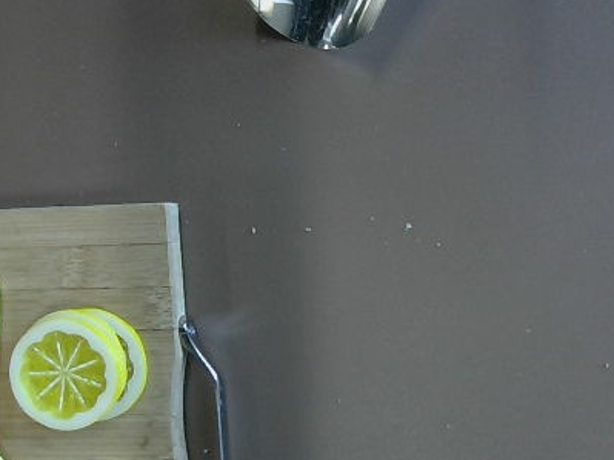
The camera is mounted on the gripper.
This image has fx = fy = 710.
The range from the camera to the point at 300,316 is 37.8 centimetres.
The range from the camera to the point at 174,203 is 37.9 centimetres.
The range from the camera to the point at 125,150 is 38.7 centimetres.
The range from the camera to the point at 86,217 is 37.7 centimetres.
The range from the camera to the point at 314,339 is 37.7 centimetres.
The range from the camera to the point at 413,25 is 35.8 centimetres.
